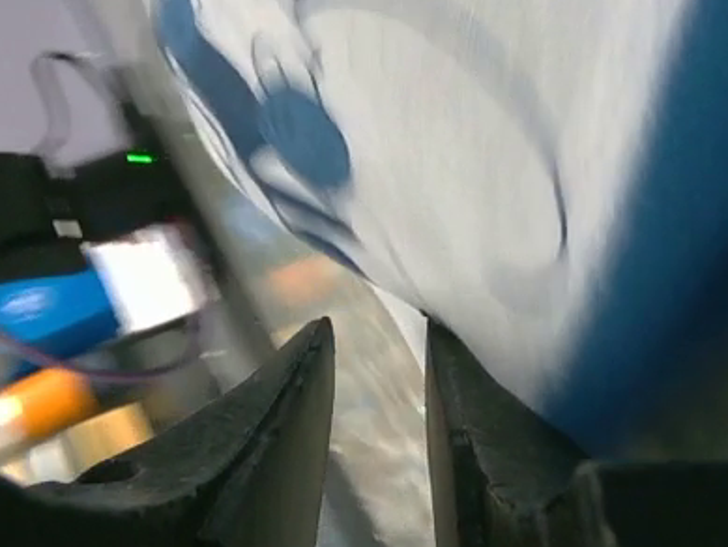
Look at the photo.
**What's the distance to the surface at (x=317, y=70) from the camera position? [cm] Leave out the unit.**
10.7

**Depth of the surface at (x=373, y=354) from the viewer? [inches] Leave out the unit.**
9.3

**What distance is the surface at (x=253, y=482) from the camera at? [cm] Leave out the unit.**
7.8

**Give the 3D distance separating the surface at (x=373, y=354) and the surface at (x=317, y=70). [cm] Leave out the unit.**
14.0

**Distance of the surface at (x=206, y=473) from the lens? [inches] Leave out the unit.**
3.0

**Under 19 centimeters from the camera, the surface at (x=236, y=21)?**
yes

